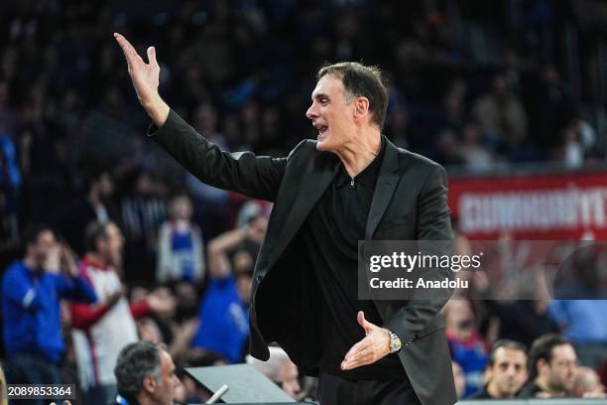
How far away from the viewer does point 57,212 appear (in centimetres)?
2233

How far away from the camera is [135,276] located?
24.3m

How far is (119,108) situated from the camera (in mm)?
27766

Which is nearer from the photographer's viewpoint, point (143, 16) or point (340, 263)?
point (340, 263)

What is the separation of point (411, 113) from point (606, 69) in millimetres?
4947

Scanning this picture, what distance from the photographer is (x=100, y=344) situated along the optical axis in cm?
1795

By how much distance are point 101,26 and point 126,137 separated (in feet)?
9.67

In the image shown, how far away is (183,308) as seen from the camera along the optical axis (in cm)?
2289

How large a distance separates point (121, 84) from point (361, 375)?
66.3 feet

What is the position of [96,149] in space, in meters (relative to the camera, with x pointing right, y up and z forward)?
(-2.18, 0.56, 26.36)

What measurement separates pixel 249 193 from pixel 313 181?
0.78 ft

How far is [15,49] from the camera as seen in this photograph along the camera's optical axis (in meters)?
26.7

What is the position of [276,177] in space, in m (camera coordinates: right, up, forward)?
(-0.10, 0.09, 9.03)

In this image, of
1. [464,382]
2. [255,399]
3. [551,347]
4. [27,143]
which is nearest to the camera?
[255,399]

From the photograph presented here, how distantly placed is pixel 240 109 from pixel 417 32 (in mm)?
5551

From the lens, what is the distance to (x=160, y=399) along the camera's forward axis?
38.9 ft

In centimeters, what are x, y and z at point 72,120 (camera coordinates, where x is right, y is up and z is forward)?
(-240, 85, 2608)

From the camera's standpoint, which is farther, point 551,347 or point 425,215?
point 551,347

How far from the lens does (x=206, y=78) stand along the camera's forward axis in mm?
31016

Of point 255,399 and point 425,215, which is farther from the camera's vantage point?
point 255,399

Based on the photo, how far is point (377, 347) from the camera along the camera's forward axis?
26.7ft

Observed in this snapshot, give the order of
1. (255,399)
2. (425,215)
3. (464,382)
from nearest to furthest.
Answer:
(425,215), (255,399), (464,382)

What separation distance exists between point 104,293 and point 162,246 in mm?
5366
